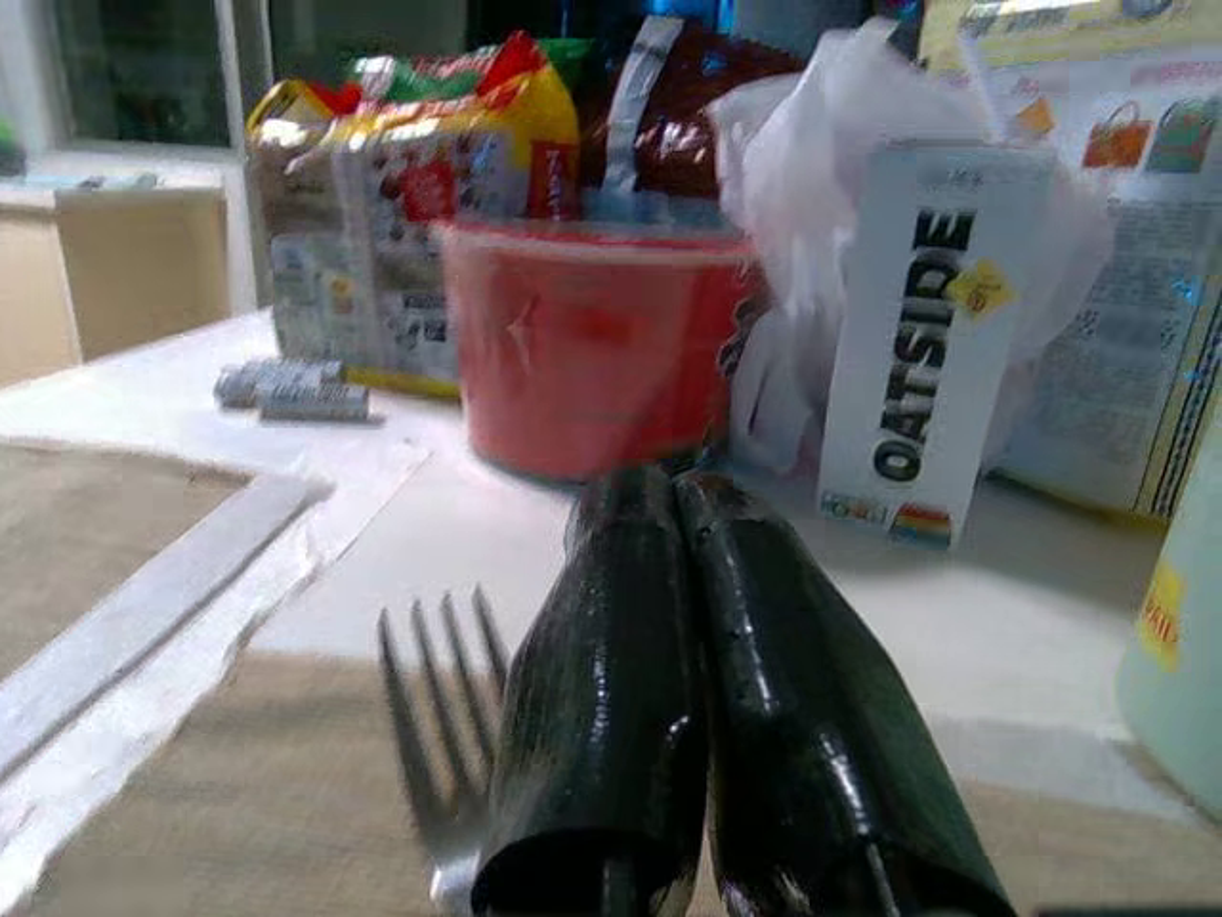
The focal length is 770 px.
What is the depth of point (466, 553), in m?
0.223
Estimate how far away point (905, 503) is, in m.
0.240
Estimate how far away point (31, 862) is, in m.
0.119
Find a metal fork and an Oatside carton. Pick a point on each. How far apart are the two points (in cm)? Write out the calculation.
Metal fork: at (451, 822), depth ≈ 13.0 cm
Oatside carton: at (951, 211), depth ≈ 20.3 cm
Difference in the image plane ≈ 17.3 cm
Depth difference = 20.3 - 13.0 = 7.3 cm
Straight-line distance = sqrt(difference in the image plane^2 + depth difference^2) = sqrt(17.3^2 + 7.3^2) = 18.8 cm
